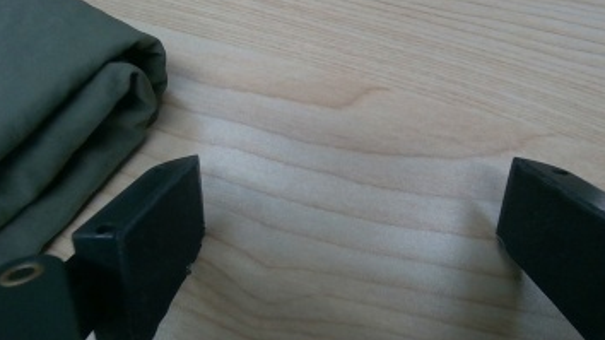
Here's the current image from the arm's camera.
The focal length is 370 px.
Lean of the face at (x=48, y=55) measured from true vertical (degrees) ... 88
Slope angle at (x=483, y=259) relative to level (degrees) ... 0
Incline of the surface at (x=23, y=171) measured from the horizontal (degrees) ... 49
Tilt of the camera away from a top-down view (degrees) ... 26
